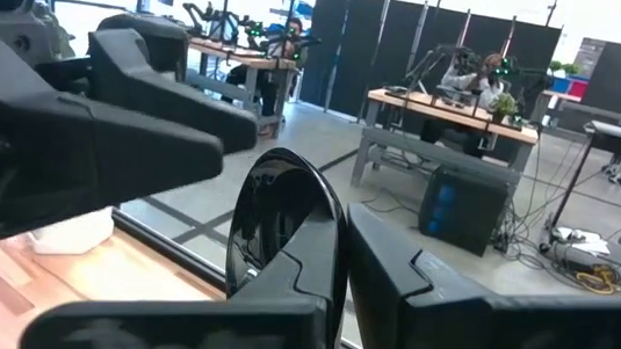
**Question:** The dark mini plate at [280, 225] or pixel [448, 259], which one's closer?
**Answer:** The dark mini plate at [280, 225].

